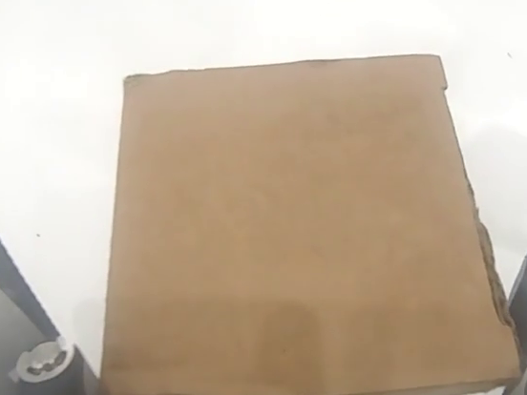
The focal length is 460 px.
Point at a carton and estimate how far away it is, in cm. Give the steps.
Pixel: (297, 227)
Opposite edges: (110, 256), (483, 227)
Apparent span = √((483 − 110)² + (256 − 227)²) = 374 px
Real span ≈ 8.0 cm
Depth = focal length × real span ÷ apparent span = 460 × 8.0 ÷ 374 = 9.8 cm
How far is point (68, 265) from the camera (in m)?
0.175
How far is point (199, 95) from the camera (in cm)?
11.0
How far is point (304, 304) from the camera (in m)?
0.090
